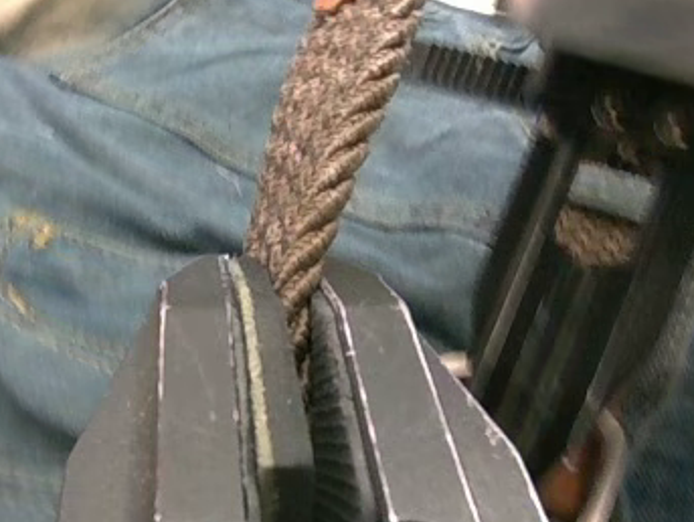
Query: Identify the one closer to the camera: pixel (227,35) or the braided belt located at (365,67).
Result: the braided belt located at (365,67)
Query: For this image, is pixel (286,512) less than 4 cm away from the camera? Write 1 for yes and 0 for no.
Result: 0
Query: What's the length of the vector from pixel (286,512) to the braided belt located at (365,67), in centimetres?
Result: 4.8 cm
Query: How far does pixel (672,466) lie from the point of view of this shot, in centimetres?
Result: 19.4 cm
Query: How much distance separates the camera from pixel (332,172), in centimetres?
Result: 8.4 cm
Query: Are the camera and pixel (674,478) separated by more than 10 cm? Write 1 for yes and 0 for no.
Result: 1
